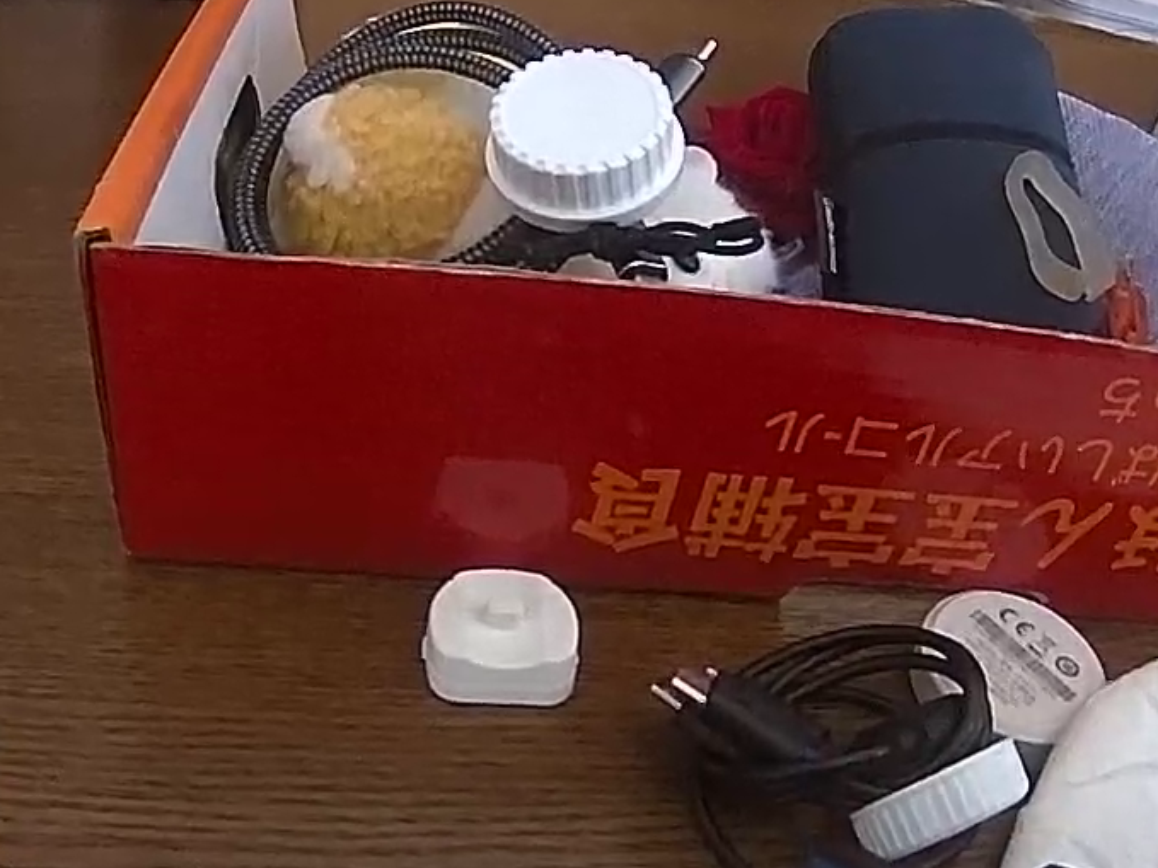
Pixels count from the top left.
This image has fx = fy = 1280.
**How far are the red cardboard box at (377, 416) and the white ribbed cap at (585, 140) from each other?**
Approximately 7.4 cm.

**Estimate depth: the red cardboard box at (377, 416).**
Approximately 21.8 cm.

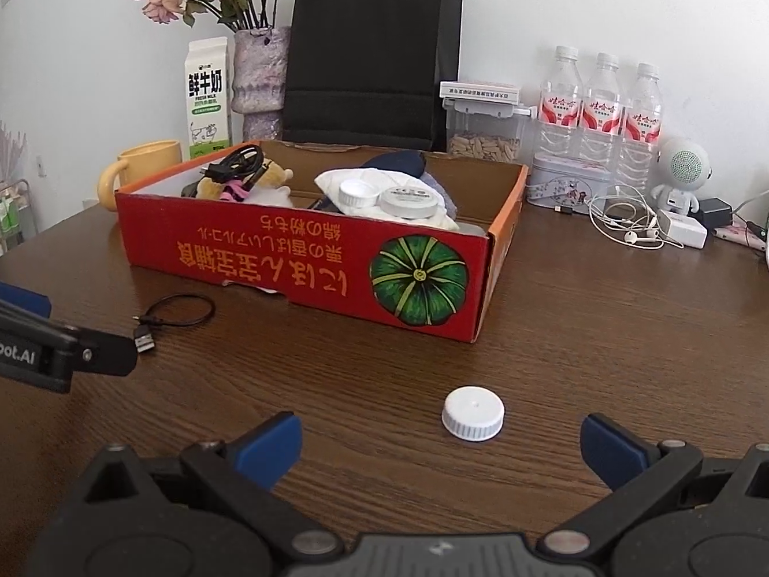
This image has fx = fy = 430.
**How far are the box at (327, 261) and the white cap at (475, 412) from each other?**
Approximately 12.9 cm.

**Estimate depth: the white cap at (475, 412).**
Approximately 20.0 cm.

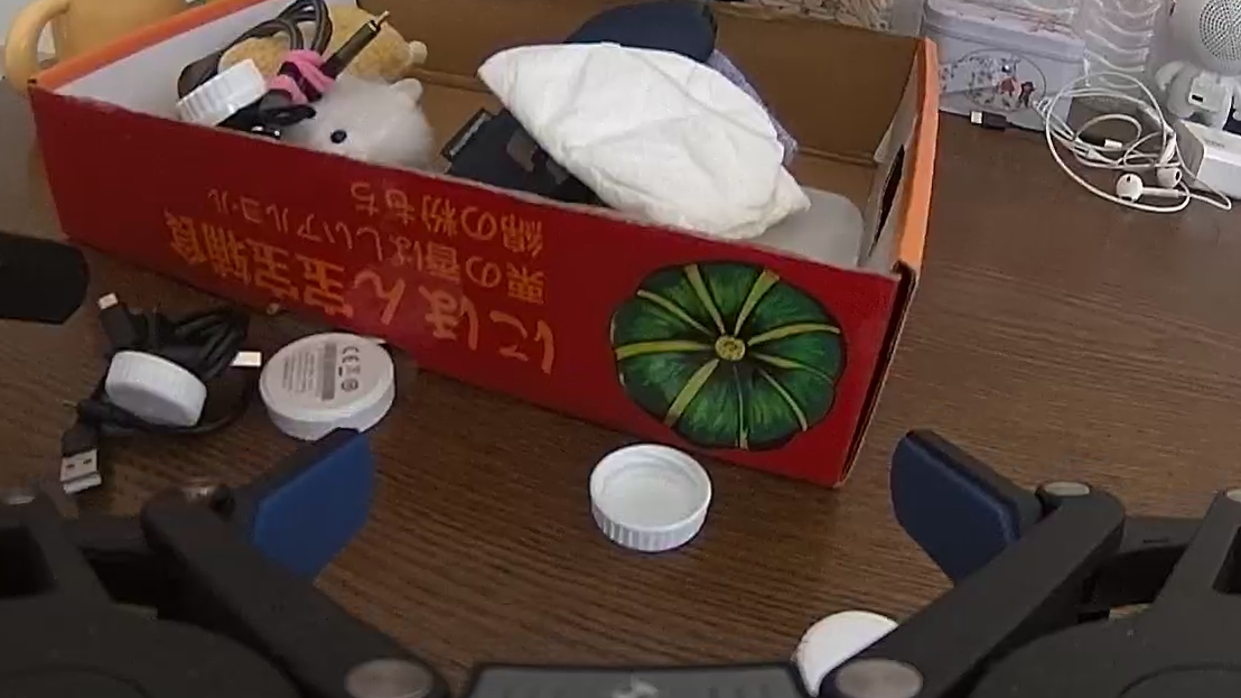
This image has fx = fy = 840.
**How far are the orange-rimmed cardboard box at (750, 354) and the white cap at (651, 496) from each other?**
Approximately 4.4 cm.

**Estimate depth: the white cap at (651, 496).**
Approximately 20.3 cm.

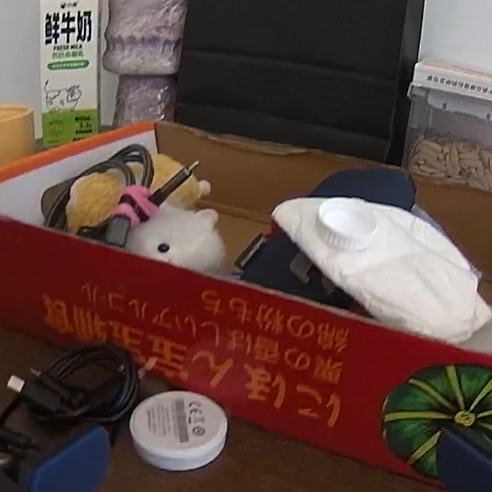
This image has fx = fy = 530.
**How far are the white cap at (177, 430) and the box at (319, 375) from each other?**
Approximately 6.3 cm.

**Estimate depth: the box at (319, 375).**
Approximately 20.2 cm.

